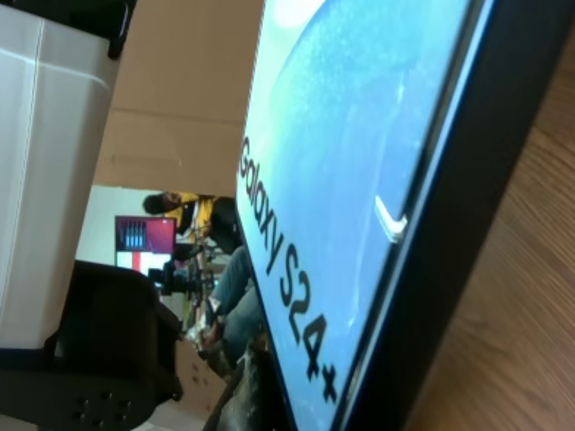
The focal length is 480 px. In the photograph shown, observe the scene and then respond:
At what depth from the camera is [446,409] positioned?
43.6cm

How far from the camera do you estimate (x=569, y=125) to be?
1.045ft

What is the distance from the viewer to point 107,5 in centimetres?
21.9

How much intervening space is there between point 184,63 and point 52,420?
0.589 metres

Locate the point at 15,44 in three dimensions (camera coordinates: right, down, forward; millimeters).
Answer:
(-128, -80, 223)

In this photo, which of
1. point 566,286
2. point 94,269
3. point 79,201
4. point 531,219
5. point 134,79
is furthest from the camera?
point 134,79

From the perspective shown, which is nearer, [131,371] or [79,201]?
[79,201]

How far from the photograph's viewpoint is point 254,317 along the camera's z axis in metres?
1.856

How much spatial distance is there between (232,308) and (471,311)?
1654mm

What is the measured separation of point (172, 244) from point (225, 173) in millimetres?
2619

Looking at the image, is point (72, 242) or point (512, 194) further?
point (512, 194)

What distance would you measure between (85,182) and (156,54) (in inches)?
21.90

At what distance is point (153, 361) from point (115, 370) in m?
0.038

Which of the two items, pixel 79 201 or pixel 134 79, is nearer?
pixel 79 201

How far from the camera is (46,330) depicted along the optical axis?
0.328 meters

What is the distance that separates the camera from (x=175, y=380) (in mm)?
408

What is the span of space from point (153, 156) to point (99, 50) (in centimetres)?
65.0

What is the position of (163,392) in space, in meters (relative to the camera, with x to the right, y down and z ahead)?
(-0.099, 0.141, 0.385)

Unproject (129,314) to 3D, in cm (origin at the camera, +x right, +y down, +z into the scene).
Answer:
(-12.5, 7.9, 38.3)

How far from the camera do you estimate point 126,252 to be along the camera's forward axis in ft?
11.006

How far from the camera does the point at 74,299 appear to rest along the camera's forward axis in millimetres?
367

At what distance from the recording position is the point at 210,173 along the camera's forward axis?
89.2 centimetres

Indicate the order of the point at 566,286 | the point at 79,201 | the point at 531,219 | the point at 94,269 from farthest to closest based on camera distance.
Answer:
the point at 94,269 > the point at 531,219 > the point at 566,286 > the point at 79,201
